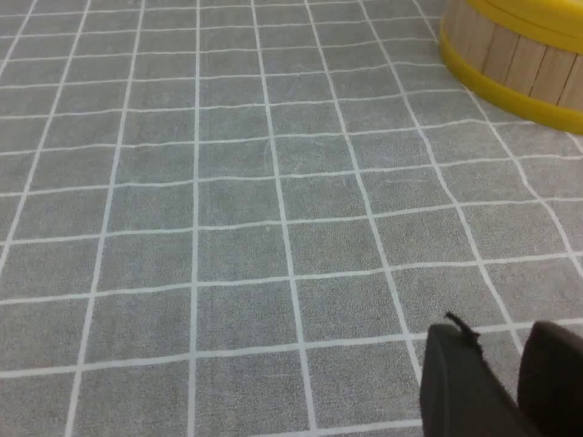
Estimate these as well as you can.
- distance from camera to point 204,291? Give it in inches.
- Around 10.1 in.
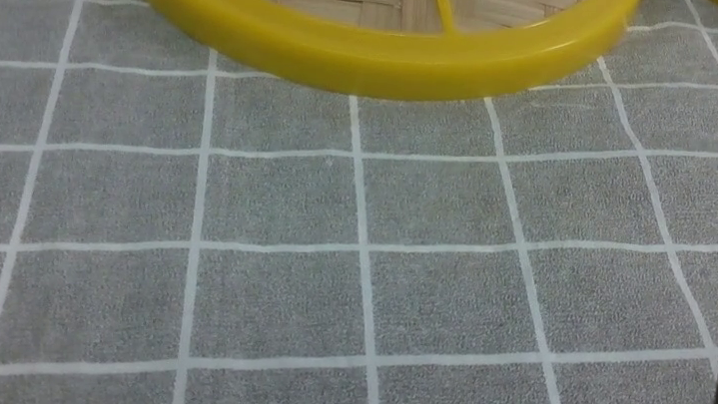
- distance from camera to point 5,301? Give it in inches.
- Around 9.3 in.
